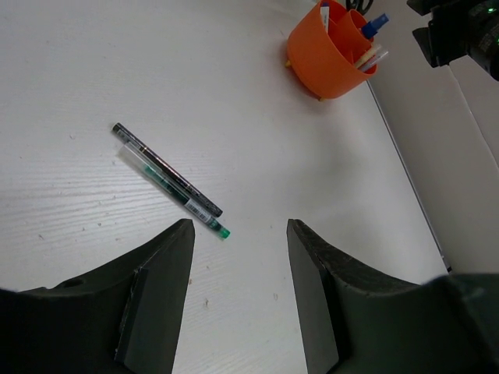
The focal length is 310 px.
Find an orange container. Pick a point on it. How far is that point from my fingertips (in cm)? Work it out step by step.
Where the fingertips would meet: pixel (239, 224), depth ≈ 14.9 cm
Orange container: pixel (324, 68), depth ≈ 47.9 cm
Ahead = object depth - fingertip depth = 47.9 - 14.9 = 33.0 cm
Right of the fingertips ≈ 12.1 cm
Down from the fingertips ≈ -21.1 cm
Distance = √(ahead² + right² + down²) = √(33.0² + 12.1² + (-21.1)²) = 41.0 cm
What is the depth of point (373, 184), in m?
0.568
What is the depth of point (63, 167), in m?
0.261
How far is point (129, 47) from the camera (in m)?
0.344
